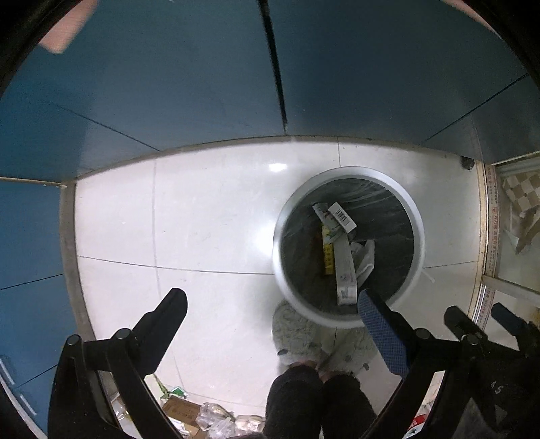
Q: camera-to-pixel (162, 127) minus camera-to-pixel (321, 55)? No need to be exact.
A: Taking pixel (321, 55) as the reference, pixel (162, 127) is farther away by 17 centimeters.
